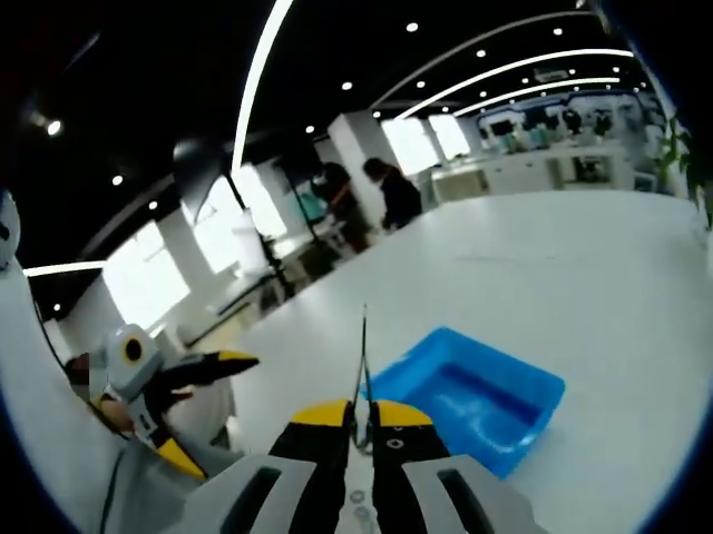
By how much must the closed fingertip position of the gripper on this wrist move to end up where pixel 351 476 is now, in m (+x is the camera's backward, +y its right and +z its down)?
(-0.061, -0.013, 0.139)

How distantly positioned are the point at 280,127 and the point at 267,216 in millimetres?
1585

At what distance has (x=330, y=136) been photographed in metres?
4.07

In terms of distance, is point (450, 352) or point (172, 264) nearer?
point (450, 352)

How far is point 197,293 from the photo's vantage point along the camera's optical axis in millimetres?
3410

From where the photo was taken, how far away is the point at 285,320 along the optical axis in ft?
2.09

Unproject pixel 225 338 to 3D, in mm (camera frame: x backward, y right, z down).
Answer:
(-2974, -1950, 783)

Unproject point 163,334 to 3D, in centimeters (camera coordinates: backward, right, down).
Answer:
(-260.4, -298.4, 75.0)

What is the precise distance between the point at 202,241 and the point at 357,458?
4.25m

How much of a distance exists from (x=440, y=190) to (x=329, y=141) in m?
2.48

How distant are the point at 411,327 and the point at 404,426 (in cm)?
31.5

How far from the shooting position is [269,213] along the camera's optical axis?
3.81 metres

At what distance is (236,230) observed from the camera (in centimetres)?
90.7

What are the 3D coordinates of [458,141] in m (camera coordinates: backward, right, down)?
(-4.805, 2.505, -3.644)

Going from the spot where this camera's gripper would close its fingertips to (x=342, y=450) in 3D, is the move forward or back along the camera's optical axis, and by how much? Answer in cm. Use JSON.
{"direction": "back", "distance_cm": 6.3}

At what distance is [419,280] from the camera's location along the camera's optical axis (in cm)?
51.5

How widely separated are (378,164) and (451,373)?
175.3 cm

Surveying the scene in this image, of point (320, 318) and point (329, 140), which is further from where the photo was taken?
point (329, 140)

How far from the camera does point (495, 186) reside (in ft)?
7.04

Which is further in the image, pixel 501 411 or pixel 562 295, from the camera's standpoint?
pixel 562 295

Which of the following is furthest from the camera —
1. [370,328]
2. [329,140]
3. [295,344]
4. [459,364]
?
[329,140]

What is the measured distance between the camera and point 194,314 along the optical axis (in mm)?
3405

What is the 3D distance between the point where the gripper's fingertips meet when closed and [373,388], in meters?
0.12

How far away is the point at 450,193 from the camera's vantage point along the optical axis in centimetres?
301.6

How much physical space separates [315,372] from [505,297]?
34.0 centimetres

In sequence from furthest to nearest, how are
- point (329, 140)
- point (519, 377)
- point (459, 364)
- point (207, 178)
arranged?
point (329, 140)
point (207, 178)
point (459, 364)
point (519, 377)

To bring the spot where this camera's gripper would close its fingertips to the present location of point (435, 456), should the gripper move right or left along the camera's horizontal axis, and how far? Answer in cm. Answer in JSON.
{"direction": "right", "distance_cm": 1.9}
